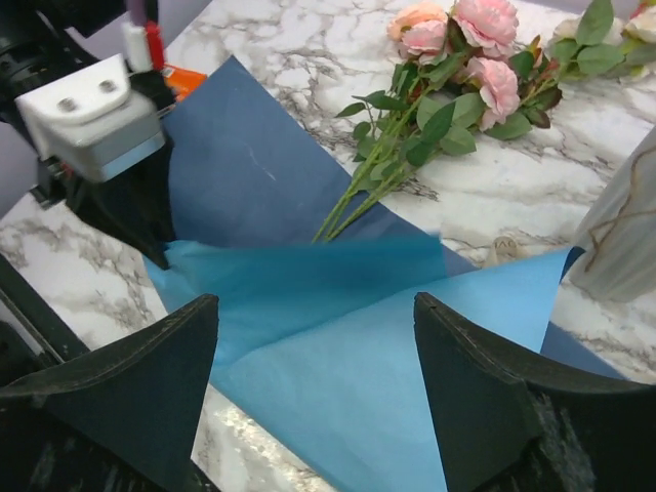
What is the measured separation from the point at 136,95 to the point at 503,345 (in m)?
0.184

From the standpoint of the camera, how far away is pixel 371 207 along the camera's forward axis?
472mm

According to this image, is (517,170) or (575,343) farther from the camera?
(517,170)

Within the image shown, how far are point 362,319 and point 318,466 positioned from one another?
131mm

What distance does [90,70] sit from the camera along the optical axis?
0.614 ft

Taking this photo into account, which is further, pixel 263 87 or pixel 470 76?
pixel 263 87

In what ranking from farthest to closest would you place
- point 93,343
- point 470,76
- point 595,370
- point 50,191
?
1. point 93,343
2. point 470,76
3. point 595,370
4. point 50,191

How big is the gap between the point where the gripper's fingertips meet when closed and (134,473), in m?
0.079

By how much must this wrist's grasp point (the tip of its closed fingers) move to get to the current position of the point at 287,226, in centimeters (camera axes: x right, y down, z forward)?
(-4.6, -4.7, 34.0)

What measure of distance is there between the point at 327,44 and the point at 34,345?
57.8cm

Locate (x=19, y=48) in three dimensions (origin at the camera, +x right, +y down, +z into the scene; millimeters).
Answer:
(-176, -113, 226)

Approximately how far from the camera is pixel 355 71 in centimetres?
56.8

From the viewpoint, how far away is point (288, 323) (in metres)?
0.378

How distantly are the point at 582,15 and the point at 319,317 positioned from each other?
0.446 m

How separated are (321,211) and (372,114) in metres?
0.155

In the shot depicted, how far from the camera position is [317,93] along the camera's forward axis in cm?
56.7

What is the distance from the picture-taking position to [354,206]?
0.475m

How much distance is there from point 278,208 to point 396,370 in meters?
0.253

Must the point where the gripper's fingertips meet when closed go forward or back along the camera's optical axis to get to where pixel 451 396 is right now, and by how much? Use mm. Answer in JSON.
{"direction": "back", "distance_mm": 47}

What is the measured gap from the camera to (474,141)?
1.451 ft

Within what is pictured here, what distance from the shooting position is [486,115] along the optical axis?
44.8 cm

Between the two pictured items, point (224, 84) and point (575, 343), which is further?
point (224, 84)

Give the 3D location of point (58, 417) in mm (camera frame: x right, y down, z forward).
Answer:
(-43, 27, 62)

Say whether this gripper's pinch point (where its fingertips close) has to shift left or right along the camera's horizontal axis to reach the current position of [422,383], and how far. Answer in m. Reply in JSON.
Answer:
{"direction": "right", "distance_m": 0.082}

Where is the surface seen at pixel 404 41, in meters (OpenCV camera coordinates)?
(0.086, -0.241, 0.466)

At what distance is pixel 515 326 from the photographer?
32.1 cm

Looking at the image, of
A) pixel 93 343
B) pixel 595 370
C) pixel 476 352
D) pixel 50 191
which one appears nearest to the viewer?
pixel 476 352
